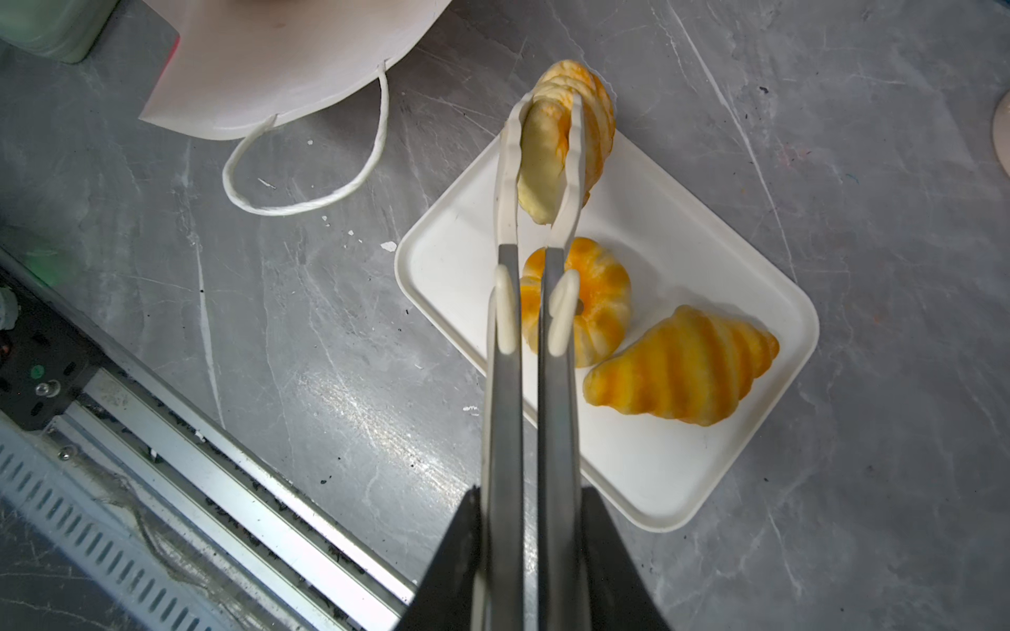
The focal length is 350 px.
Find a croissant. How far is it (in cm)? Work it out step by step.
Location: (685, 373)
Opposite edges: (667, 417), (696, 308)
Apparent size = √((696 − 667)² + (417 − 308)²) = 113 px
Actual size ≈ 7.7 cm
Depth = focal length × actual size / apparent size = 350 × 7.7 / 113 = 23.8 cm
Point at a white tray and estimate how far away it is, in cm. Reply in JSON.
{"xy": [654, 463], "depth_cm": 28.1}
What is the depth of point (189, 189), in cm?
31.6
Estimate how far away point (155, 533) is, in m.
0.271
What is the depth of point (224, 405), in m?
0.290
